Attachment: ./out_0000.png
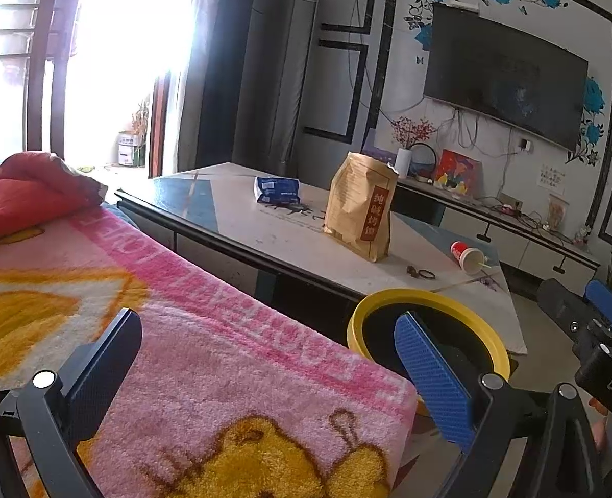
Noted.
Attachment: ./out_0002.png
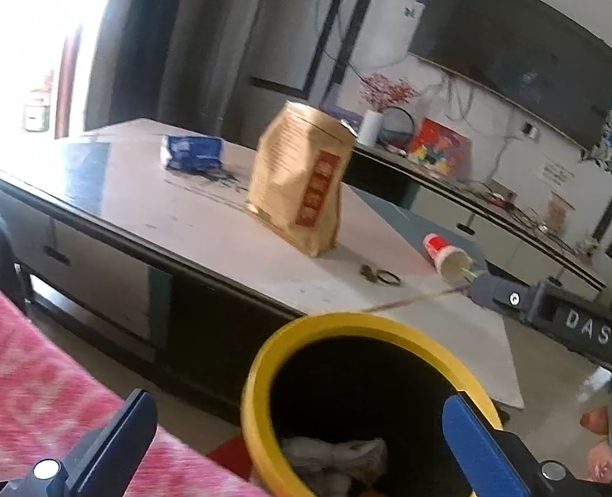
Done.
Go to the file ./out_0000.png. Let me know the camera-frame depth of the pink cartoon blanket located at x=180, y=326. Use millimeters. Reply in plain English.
The z-distance from the camera to the pink cartoon blanket located at x=180, y=326 is 290mm.
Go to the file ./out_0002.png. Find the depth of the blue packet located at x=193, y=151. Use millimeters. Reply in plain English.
The distance from the camera to the blue packet located at x=193, y=151 comes out to 877mm.
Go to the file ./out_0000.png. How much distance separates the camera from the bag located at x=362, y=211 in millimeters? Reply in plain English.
The distance from the camera to the bag located at x=362, y=211 comes out to 790mm.
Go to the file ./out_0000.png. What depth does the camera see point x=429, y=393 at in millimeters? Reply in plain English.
From the lens, point x=429, y=393 is about 83mm away.
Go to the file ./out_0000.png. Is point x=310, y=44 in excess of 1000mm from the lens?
yes
